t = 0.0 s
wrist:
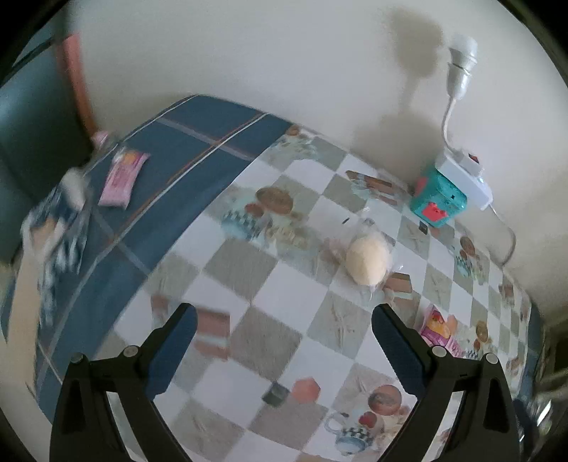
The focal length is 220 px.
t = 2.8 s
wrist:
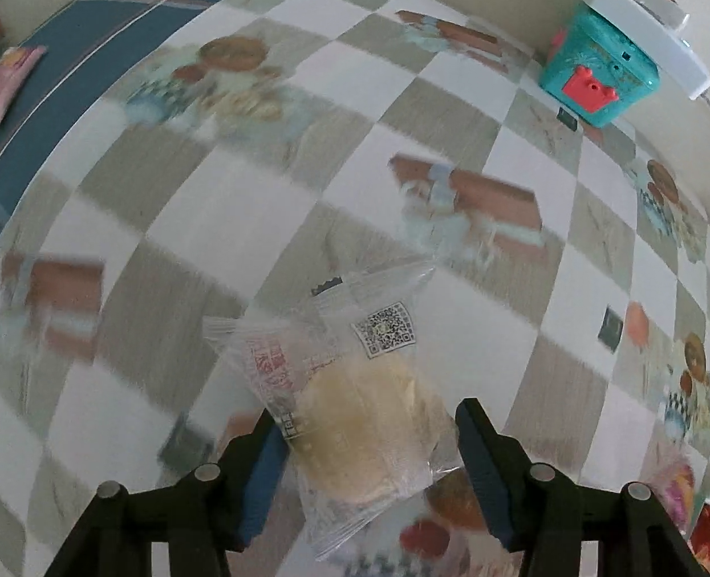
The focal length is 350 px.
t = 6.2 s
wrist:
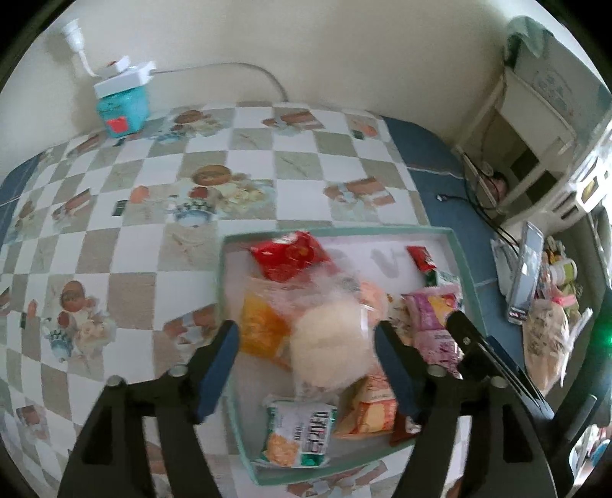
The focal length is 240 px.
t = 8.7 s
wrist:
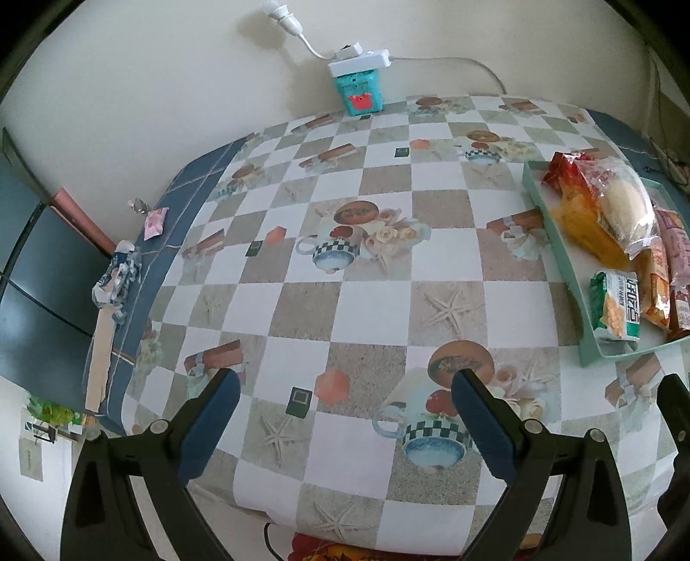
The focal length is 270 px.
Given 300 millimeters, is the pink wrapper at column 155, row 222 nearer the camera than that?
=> No
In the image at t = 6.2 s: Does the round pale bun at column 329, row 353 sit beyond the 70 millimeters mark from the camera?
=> Yes
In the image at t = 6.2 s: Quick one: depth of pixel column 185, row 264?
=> 225 millimeters
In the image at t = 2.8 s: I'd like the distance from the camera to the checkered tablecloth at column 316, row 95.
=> 188 millimeters
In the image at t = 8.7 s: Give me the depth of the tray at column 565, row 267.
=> 174 millimeters
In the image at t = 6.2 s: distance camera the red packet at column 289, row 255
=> 193 millimeters
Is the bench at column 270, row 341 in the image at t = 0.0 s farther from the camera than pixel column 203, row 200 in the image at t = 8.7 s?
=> No
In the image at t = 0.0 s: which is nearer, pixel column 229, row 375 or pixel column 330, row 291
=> Pixel column 229, row 375
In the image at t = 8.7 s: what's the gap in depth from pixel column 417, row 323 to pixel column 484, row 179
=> 52 millimeters
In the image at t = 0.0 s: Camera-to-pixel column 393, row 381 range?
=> 203 millimeters
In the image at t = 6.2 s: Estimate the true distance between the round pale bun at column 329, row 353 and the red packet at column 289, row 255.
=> 87 millimeters
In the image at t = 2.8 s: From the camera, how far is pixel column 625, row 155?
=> 232 millimeters
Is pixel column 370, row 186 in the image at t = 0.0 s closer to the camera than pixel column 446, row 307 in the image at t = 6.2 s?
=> No
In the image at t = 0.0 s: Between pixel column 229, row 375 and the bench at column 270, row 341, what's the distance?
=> 57 millimeters
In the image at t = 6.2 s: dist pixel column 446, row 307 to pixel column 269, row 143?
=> 318 millimeters
